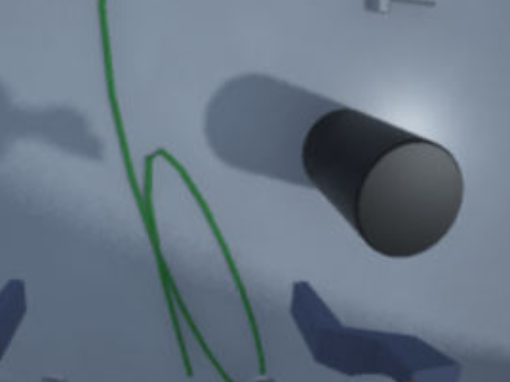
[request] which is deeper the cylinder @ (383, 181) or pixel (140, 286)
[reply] pixel (140, 286)
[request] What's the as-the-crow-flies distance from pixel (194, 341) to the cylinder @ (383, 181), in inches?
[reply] about 6.0 inches
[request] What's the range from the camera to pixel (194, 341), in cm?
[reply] about 26.9 centimetres
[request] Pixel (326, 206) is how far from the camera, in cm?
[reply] about 25.6 centimetres
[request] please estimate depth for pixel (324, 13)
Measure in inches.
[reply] about 9.0 inches
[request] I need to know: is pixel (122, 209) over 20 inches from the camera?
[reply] no
